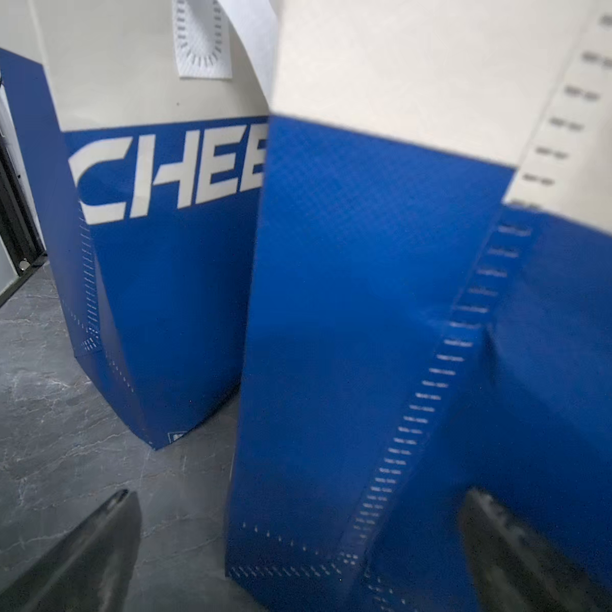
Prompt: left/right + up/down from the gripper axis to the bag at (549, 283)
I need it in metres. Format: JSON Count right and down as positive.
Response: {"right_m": 0.048, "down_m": -0.062}

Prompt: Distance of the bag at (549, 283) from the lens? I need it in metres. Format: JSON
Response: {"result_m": 0.066}

